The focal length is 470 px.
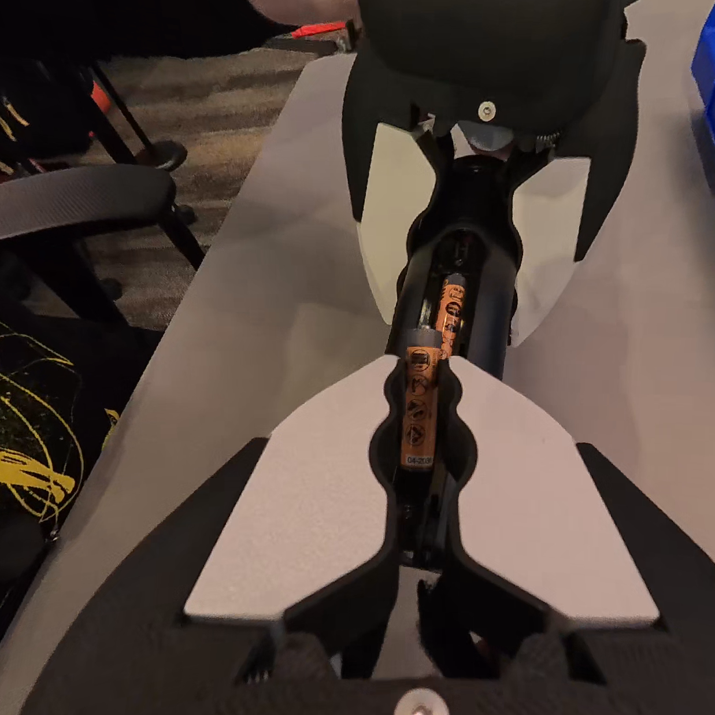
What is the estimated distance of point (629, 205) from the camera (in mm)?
308

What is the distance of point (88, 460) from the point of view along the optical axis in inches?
11.96

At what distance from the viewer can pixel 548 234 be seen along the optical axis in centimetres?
17.6

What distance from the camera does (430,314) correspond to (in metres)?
0.169

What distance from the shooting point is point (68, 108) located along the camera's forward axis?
126.8 centimetres

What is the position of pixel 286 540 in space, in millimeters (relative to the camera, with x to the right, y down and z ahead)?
(-10, 29, 73)

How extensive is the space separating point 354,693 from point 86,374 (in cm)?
33.8

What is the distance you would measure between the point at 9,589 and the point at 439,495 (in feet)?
0.789

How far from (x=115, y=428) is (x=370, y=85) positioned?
256 millimetres

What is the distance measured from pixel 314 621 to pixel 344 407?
4.9 centimetres

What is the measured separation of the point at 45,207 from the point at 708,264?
0.546 metres

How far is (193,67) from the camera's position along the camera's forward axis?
2.690 metres

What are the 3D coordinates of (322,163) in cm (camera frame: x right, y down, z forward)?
(-2.4, -16.7, 43.7)

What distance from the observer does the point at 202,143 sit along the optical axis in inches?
84.73

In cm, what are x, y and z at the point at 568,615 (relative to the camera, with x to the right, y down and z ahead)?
(2.9, 3.5, 5.7)

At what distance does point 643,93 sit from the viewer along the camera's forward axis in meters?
0.378

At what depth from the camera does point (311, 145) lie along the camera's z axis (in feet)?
1.509
